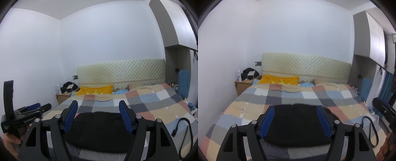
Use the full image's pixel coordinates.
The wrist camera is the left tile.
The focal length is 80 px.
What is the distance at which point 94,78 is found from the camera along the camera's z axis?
142.7 centimetres

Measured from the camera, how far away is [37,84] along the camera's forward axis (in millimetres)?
1056

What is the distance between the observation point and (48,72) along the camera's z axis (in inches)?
51.94

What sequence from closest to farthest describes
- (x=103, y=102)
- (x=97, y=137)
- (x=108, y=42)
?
(x=97, y=137), (x=103, y=102), (x=108, y=42)

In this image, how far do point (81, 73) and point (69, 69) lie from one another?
16.47 inches

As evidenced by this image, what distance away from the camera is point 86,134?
1.239ft

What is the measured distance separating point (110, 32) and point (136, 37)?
50.1cm

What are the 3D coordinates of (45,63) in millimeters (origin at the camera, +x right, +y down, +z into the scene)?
(-1048, -353, 1229)

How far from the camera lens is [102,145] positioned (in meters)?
0.32

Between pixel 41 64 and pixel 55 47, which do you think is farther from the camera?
pixel 55 47

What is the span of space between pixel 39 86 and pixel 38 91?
0.09m

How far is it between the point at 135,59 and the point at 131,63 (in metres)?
0.14

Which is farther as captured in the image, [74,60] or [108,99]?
[74,60]

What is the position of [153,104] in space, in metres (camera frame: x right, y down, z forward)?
(0.645, 0.267, 0.680)

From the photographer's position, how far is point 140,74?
1.16 metres

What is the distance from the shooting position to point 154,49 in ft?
3.42

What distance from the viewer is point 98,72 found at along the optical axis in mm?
1385
